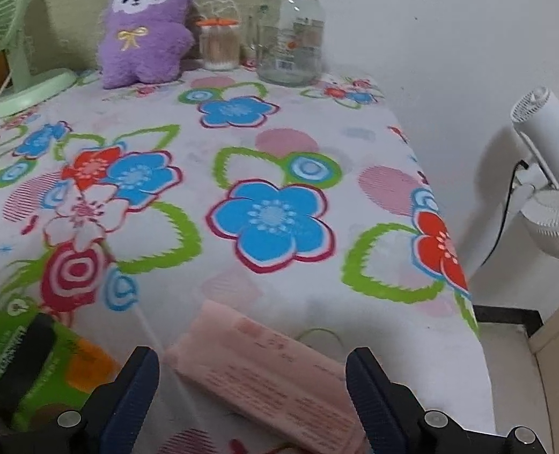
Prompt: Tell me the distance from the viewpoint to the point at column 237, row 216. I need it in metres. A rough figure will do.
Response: 0.21

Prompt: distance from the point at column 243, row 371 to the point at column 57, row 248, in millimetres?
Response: 144

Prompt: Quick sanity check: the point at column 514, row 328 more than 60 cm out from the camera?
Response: Yes

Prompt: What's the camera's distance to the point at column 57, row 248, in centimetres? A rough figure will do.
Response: 18

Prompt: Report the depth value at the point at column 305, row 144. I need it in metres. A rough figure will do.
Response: 0.28

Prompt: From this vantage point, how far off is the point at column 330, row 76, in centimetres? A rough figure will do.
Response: 45

